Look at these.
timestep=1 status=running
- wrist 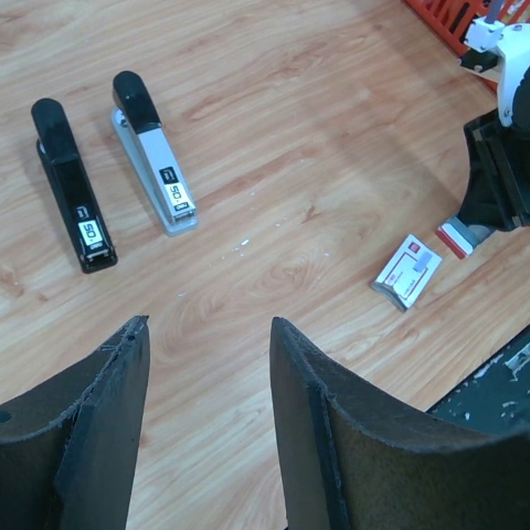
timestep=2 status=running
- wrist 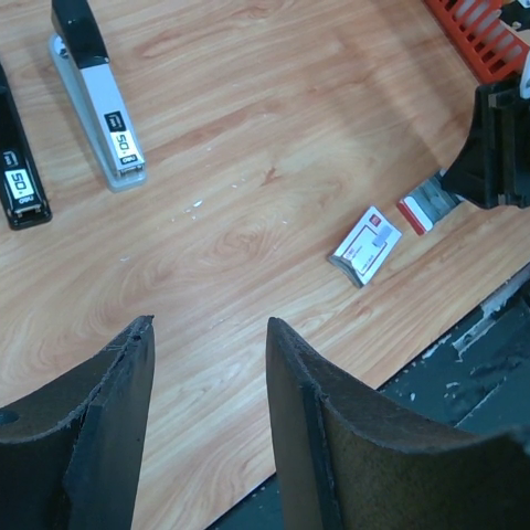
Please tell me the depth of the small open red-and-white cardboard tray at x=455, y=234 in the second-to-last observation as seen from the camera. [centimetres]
47.0 centimeters

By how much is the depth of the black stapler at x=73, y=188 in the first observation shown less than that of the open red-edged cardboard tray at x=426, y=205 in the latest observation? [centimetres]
6.7 centimeters

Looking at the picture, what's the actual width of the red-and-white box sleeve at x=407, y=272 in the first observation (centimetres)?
4.0 centimeters

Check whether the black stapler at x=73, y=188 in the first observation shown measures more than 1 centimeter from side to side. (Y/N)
Y

